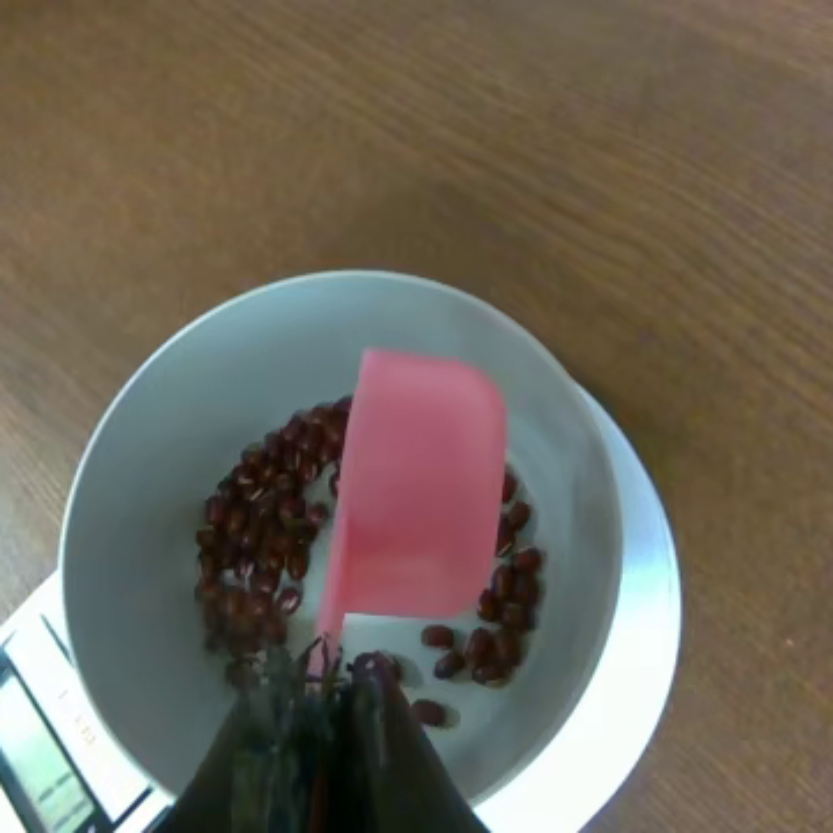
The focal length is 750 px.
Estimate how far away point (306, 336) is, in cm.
19.1
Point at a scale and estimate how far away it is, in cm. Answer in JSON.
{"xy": [31, 771], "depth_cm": 22.2}
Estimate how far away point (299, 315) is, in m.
0.185
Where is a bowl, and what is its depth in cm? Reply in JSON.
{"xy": [262, 359], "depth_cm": 19.5}
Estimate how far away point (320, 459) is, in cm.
20.5
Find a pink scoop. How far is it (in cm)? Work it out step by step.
Pixel: (426, 419)
Edges: (402, 614), (439, 360)
Size in the image = sqrt((439 - 402)^2 + (614 - 360)^2) = 257 px
Physical size ≈ 3.9 cm
Distance from the camera = focal length * physical size / size in the image = 750 * 3.9 / 257 = 11.4 cm
